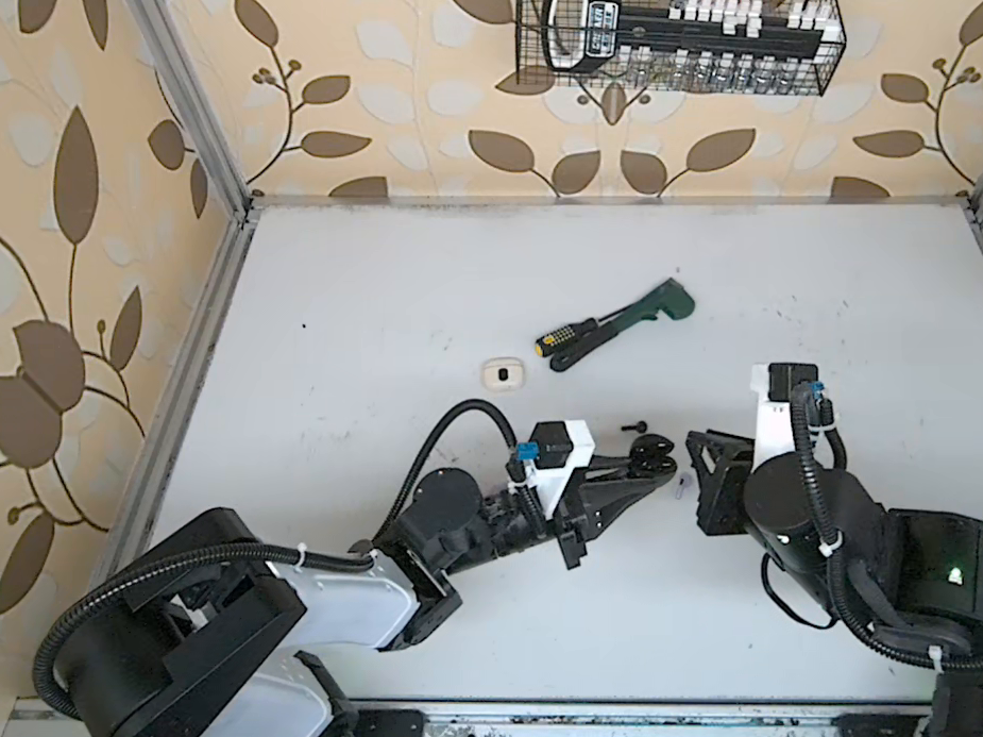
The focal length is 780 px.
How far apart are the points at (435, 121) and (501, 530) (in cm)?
66.2
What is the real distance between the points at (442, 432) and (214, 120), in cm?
68.5
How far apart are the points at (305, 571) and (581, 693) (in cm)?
39.8
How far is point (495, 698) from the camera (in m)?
0.789
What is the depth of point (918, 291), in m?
1.111
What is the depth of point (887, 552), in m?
0.520
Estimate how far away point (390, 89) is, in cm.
109.8
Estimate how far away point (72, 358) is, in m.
0.882
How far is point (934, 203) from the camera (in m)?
1.241
